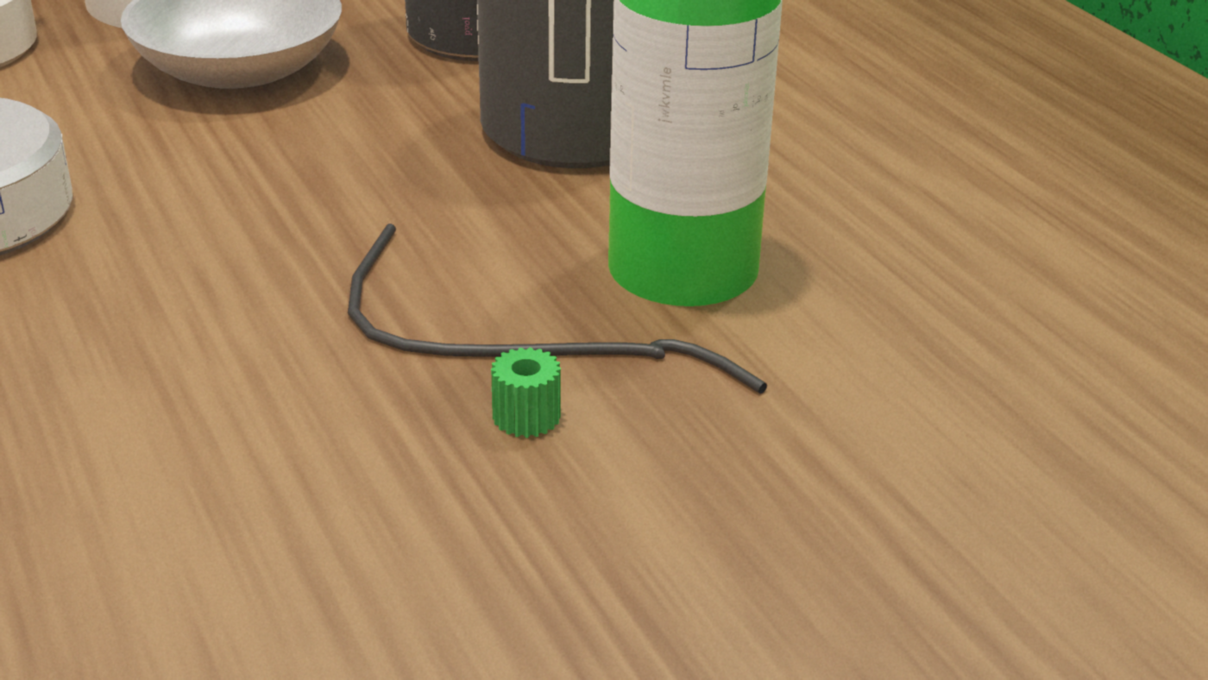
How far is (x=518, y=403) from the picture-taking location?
544mm

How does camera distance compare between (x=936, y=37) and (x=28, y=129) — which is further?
(x=936, y=37)

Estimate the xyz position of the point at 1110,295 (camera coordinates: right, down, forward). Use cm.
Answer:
(19.8, -1.7, 63.2)

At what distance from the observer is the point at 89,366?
0.581 meters

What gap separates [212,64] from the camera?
730 millimetres

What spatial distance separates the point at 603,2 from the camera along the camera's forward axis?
0.660 m

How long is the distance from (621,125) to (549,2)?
0.093 m

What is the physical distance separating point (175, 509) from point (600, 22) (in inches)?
10.72

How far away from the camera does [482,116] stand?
0.721 meters

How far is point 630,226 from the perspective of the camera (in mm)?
611

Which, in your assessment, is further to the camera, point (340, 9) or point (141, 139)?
point (340, 9)

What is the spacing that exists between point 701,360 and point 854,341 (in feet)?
0.195

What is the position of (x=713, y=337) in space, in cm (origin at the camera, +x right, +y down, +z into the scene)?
(4.1, -0.1, 60.3)

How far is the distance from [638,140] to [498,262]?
3.48 inches

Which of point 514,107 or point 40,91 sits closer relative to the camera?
point 514,107

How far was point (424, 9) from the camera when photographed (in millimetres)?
786

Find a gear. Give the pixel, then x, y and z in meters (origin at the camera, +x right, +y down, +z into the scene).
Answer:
(525, 392), at (-0.026, 0.017, 0.540)

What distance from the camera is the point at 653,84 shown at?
572 mm
